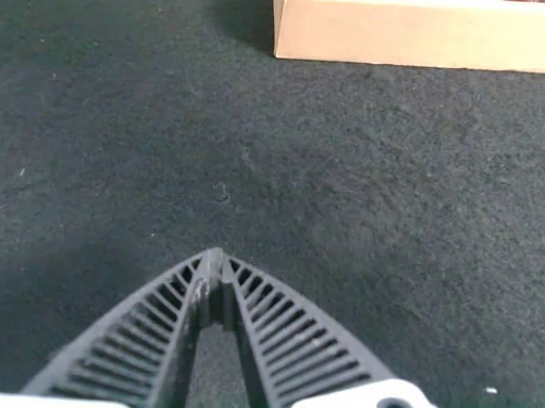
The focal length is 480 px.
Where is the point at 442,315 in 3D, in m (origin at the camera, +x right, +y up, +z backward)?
(0.073, -0.048, -0.211)

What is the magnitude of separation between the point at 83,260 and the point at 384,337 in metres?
0.132

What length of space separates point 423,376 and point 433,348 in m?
0.012

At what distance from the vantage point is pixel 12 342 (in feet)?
0.615

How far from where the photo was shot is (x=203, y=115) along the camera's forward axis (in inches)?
9.53

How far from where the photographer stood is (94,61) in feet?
0.833

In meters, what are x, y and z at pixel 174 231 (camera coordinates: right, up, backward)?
(-0.044, -0.012, -0.215)

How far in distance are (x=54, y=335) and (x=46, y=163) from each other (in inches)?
3.17

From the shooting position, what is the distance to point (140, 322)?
0.100 metres

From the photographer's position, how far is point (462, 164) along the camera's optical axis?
0.240 metres

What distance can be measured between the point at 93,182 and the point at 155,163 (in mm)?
29

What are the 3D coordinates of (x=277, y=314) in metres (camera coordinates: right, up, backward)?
(0.001, -0.024, -0.104)

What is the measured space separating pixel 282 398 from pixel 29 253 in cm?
16.1

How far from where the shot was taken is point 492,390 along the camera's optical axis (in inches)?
7.85

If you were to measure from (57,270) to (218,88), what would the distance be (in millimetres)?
118

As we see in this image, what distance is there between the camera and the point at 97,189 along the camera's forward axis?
0.721 ft

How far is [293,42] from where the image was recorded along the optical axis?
25.9 centimetres

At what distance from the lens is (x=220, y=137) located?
0.776 feet
